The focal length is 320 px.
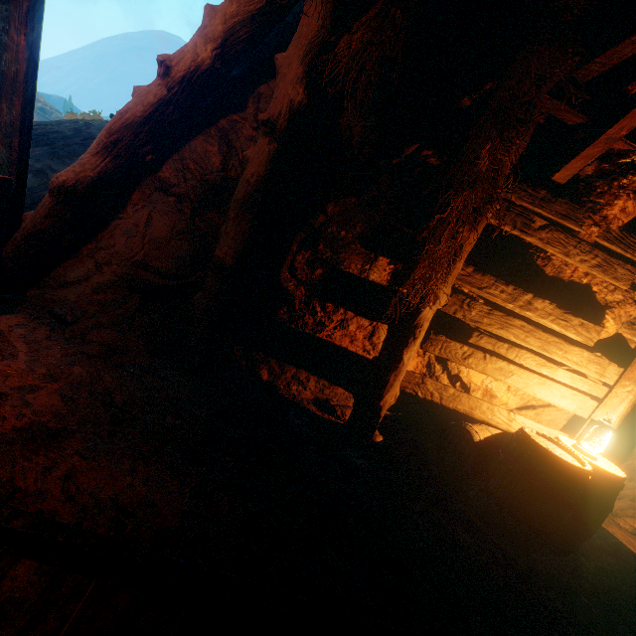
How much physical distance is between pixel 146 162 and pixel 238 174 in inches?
34.9

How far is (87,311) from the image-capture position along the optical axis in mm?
3182

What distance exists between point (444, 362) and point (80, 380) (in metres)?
3.96

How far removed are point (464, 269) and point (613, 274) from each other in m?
1.65

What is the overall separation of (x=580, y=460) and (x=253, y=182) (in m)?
4.04

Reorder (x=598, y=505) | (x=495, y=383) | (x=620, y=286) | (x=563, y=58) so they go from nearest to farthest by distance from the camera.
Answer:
(x=563, y=58)
(x=598, y=505)
(x=620, y=286)
(x=495, y=383)

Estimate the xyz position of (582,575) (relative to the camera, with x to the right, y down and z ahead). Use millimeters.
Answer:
(2721, 2650, 3268)

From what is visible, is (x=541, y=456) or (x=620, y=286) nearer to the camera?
(x=541, y=456)

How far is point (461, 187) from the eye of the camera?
2641 millimetres

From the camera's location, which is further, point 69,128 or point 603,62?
point 69,128

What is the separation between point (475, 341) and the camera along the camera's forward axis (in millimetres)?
3609

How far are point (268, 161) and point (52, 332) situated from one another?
2.53 m

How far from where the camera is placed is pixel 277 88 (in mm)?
2816

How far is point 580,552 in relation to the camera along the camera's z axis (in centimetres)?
360

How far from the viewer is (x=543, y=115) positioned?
3.15 m

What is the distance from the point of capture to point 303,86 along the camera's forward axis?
9.04ft

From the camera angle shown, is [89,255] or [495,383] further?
[495,383]

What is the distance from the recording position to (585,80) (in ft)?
9.02

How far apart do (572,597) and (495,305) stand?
110 inches

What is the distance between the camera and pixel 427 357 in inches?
168

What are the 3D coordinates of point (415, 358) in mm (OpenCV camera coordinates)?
(1324, 544, 4301)

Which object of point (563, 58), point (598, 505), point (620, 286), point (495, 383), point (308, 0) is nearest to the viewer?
point (563, 58)

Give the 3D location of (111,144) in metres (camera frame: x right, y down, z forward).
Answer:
(-1.90, -1.60, 2.93)
